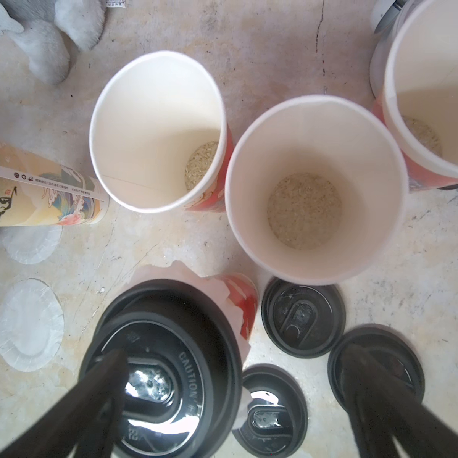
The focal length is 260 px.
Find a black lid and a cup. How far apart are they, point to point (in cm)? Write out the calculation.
Black lid: at (304, 312), depth ≈ 27.1 cm
Cup: at (355, 140), depth ≈ 13.6 cm
Offset across the image ≈ 12.8 cm
Depth offset = 27.1 − 13.6 = 13.5 cm
Total distance = √(offset across the image² + depth offset²) = √(12.8² + 13.5²) = 18.6 cm
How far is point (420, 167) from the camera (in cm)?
13.3
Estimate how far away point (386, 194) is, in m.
0.13
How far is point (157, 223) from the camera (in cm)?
33.5
